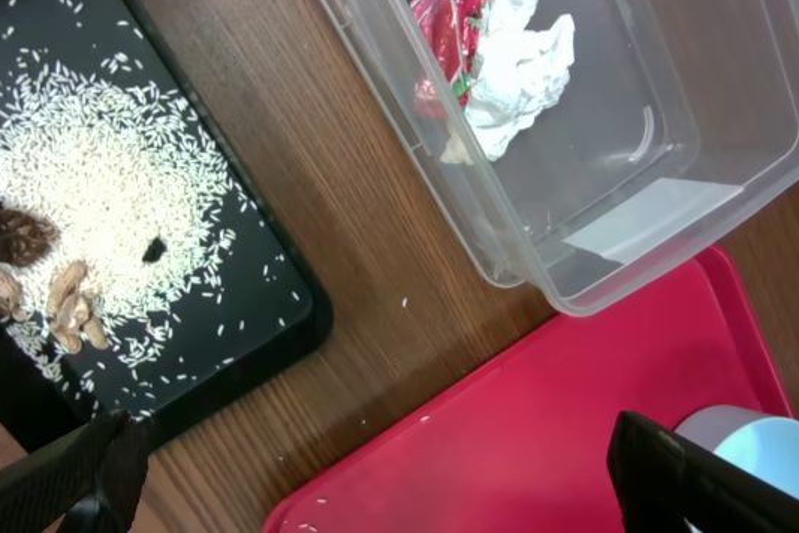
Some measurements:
The black tray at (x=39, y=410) is how far from the camera, in cm?

roughly 29.4 cm

left or right to line up w/ the black tray?

left

